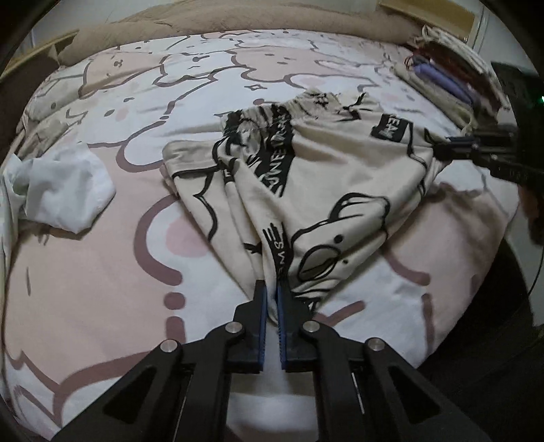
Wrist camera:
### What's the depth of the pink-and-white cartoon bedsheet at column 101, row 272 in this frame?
12.2 centimetres.

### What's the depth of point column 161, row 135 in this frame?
21.1 centimetres.

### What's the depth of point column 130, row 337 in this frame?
10.1 centimetres.

